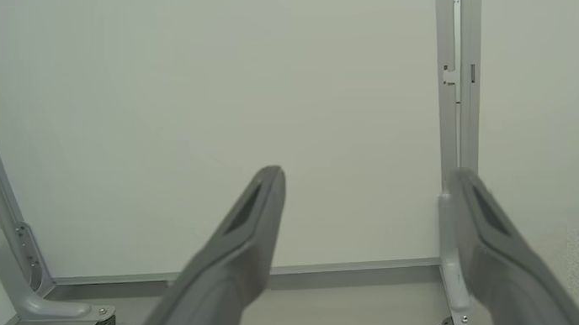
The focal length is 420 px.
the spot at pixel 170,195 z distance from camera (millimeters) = 932
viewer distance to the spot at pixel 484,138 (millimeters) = 756
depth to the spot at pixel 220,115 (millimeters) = 849
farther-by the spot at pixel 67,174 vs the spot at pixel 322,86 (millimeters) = 163
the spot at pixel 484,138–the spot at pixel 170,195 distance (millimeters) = 667
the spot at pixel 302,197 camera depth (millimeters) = 880
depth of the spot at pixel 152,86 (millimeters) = 851
